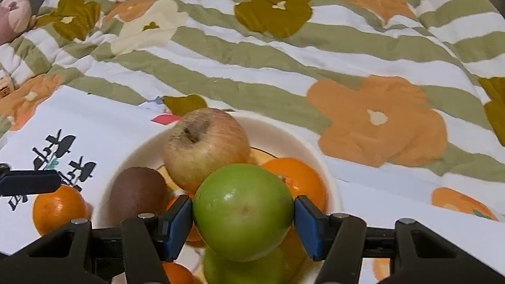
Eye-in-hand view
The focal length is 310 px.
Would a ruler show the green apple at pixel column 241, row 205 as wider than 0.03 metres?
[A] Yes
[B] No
[A]
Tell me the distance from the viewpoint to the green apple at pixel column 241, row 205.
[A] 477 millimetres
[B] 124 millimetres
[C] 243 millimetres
[B]
